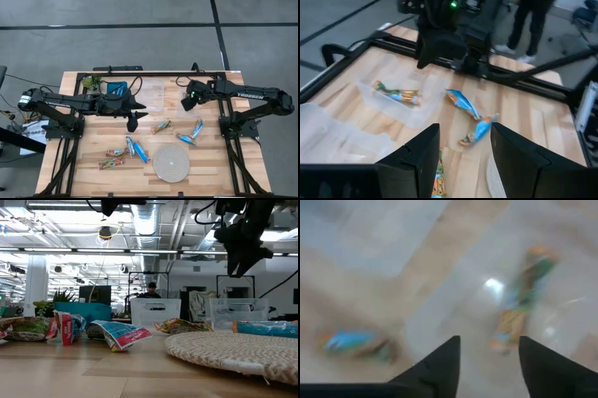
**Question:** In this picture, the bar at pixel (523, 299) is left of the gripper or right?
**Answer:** right

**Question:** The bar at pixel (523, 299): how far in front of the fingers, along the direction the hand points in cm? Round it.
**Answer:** 15 cm

